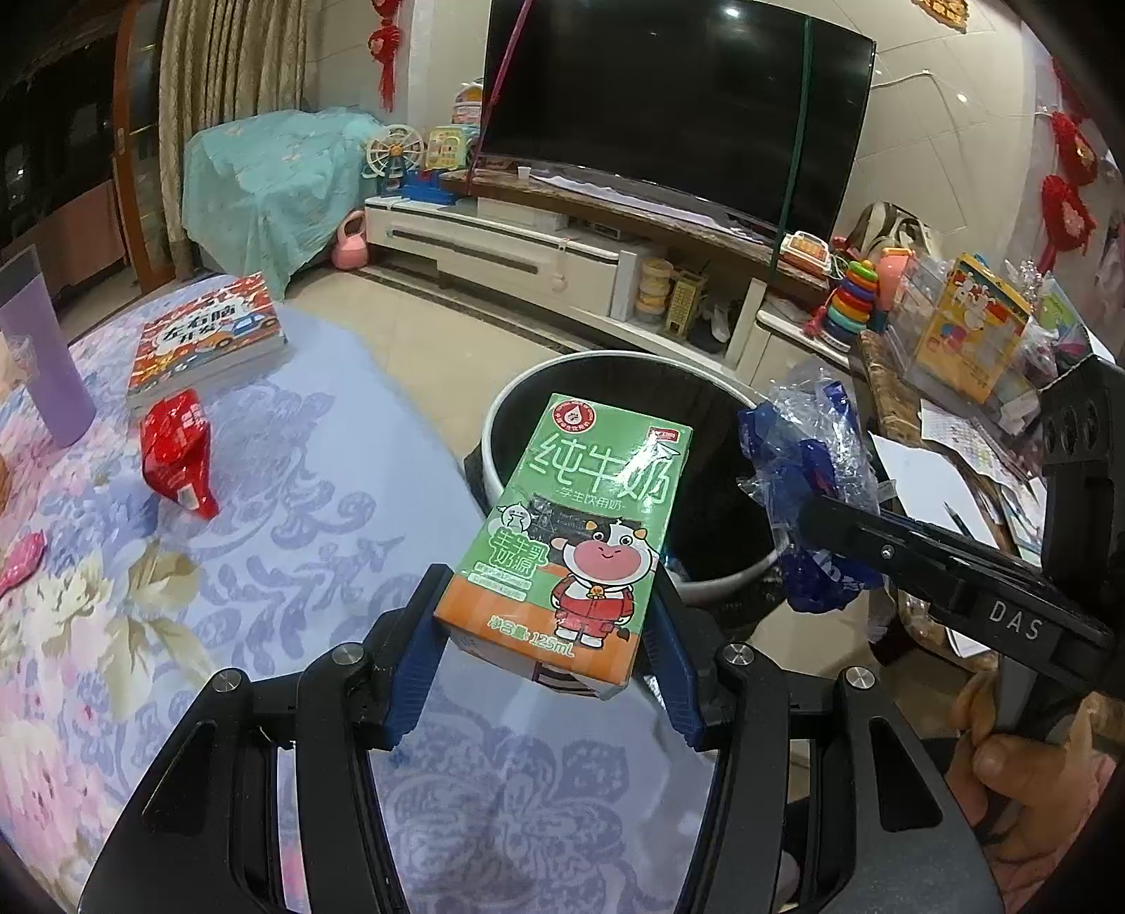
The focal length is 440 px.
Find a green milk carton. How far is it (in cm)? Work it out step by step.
Pixel: (577, 519)
Opposite edges: (486, 522), (659, 567)
Size in the image = sqrt((659 - 486)^2 + (567 - 522)^2) = 179 px
Real size ≈ 4.5 cm
Distance from the camera = focal length * real size / size in the image = 440 * 4.5 / 179 = 11.1 cm
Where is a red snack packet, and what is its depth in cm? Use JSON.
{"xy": [176, 453], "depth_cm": 18.3}
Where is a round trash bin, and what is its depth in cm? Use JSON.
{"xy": [506, 415], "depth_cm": 27.1}
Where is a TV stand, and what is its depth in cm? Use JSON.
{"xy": [534, 254], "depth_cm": 121.8}
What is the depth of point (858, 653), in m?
0.374
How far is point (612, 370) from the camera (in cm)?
32.5
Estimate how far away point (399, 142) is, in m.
1.359
